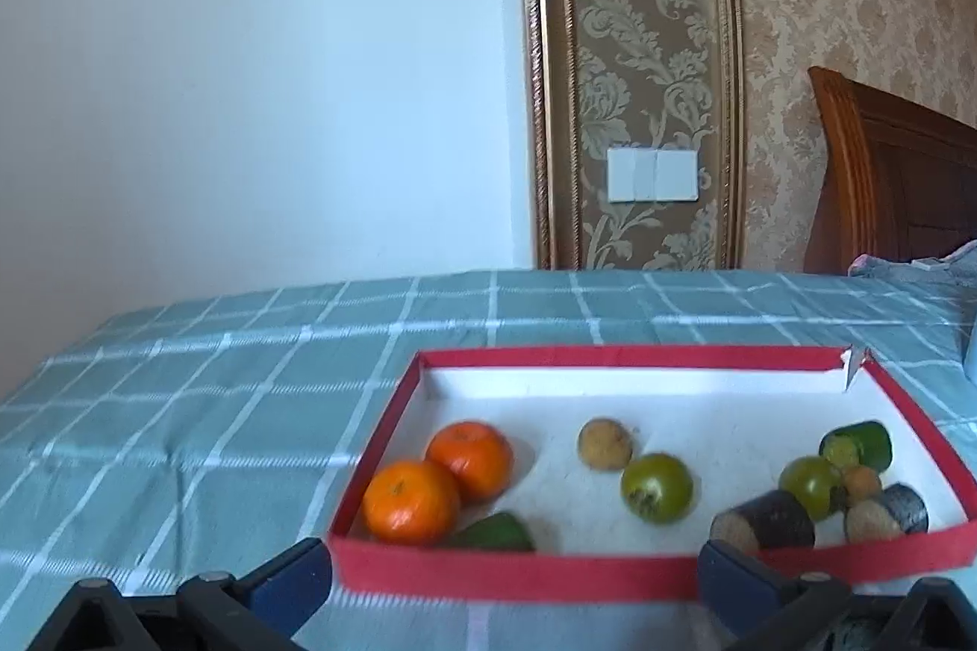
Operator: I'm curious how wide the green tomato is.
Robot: Somewhere near 35 millimetres.
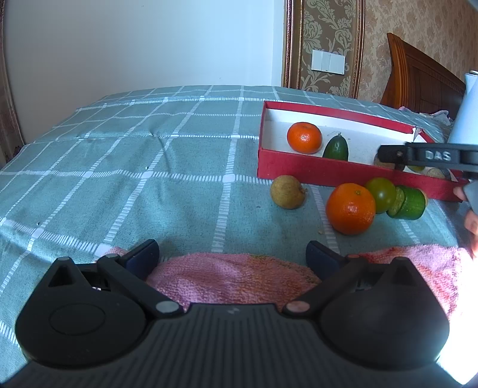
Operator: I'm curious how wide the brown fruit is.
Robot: Somewhere near 28 millimetres.
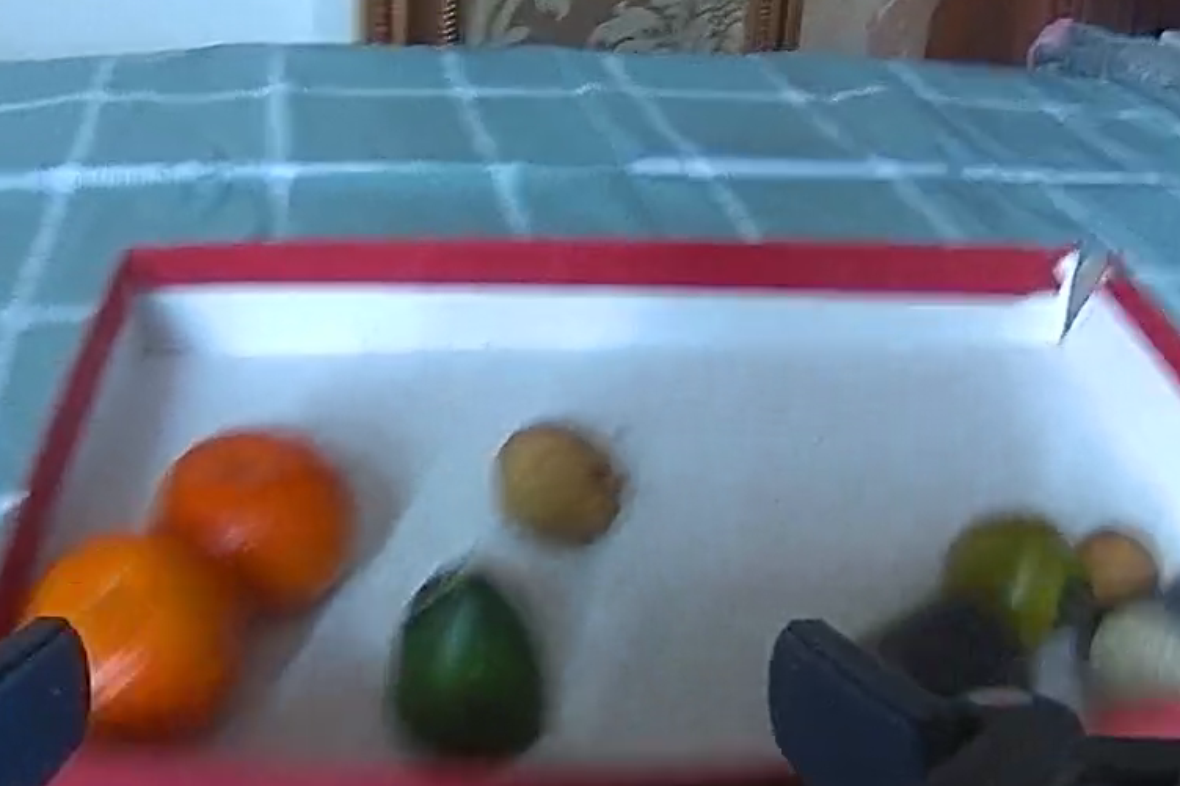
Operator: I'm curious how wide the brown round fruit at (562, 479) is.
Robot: Somewhere near 32 millimetres.
